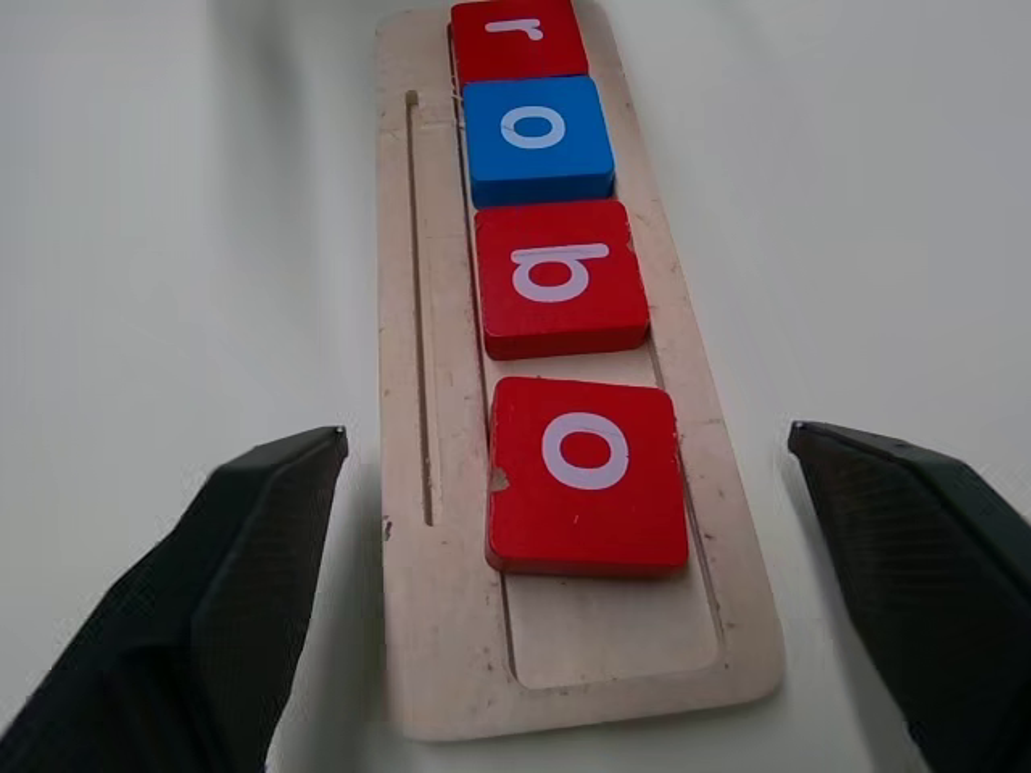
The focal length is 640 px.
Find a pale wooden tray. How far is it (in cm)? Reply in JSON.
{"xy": [492, 653], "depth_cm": 8.7}
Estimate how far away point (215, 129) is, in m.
0.157
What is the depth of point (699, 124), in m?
0.155
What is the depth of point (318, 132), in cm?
15.6
